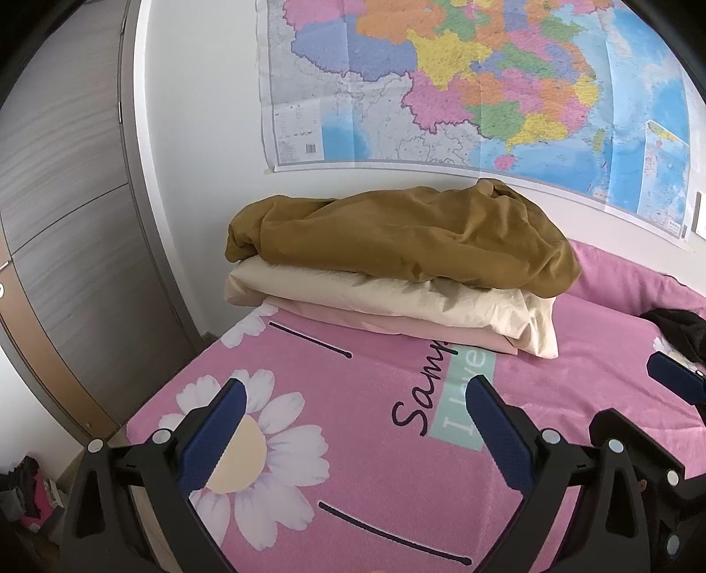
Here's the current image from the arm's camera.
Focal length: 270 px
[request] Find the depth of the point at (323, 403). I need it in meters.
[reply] 0.240 m
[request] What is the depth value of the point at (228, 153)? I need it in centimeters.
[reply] 63.6 cm
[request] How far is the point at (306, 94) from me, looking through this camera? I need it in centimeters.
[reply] 45.1 cm
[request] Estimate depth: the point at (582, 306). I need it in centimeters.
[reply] 31.1 cm
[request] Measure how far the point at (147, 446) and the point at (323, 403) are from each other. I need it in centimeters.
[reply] 19.5 cm
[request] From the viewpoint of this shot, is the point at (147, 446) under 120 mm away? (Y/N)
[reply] Y
